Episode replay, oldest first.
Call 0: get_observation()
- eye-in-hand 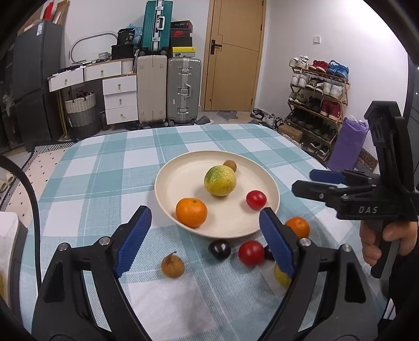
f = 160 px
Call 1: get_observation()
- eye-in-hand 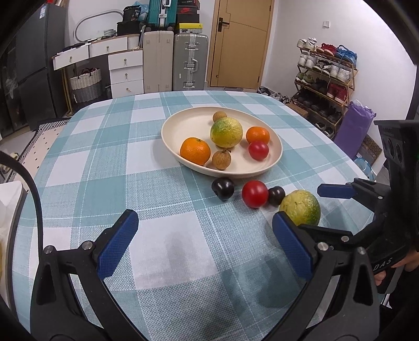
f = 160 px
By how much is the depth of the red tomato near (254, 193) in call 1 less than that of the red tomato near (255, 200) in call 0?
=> 2.8in
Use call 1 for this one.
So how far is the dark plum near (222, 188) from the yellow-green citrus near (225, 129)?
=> 4.5in
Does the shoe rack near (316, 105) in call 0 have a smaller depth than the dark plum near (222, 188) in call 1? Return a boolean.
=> false
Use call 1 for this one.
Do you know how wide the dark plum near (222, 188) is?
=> 1.2in
